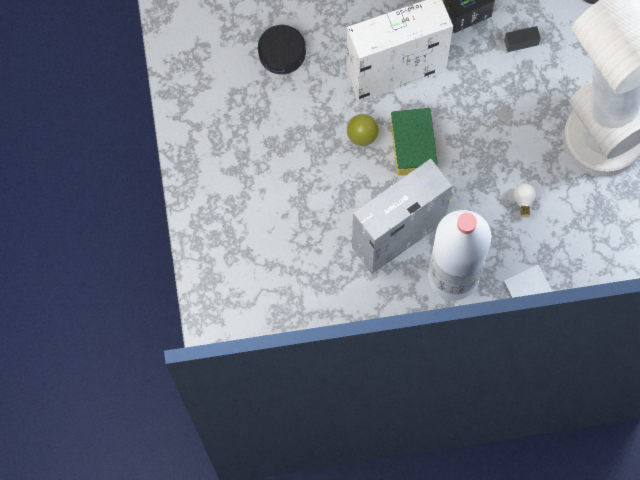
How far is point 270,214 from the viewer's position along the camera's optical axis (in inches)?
113.24

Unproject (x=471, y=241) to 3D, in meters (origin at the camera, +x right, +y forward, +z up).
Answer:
(0.236, 2.573, -0.002)

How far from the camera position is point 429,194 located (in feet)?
8.766

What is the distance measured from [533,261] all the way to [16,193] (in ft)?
4.695

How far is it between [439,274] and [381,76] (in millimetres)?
377

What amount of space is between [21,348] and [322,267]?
109.2 centimetres

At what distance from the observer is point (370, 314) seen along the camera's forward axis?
9.261 feet

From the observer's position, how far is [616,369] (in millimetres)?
3032

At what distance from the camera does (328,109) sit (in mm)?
2932

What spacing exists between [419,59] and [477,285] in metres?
0.402

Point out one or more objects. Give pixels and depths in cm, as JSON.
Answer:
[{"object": "can", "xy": [281, 49], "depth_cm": 292.8}, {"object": "bottle", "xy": [459, 254], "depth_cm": 259.3}]

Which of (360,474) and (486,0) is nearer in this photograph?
(486,0)

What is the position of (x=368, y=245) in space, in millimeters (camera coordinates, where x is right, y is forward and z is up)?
(80, 2718, -9)

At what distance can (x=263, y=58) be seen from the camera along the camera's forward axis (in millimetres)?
2925

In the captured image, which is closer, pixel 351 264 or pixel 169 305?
pixel 351 264

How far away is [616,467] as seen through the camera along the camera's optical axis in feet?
11.800

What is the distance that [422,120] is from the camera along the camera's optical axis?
113.42 inches
